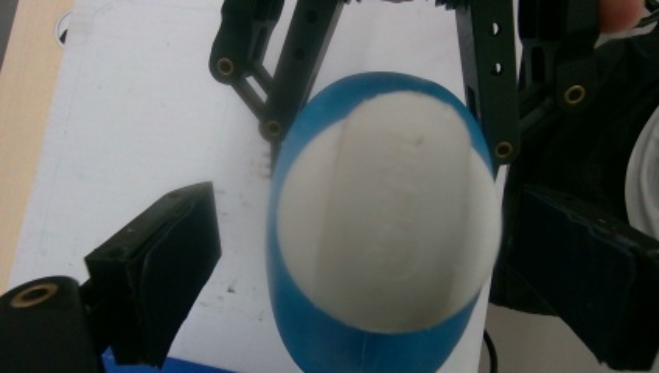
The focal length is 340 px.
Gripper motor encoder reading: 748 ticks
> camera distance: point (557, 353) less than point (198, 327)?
No
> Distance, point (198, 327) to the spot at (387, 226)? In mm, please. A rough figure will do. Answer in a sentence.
It comes to 363 mm.
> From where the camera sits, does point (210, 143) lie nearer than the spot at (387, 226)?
No
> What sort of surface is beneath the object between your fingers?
A flat white surface
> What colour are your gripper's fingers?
Black
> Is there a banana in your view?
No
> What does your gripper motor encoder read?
748 ticks
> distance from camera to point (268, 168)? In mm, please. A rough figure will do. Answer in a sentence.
Its depth is about 357 mm.
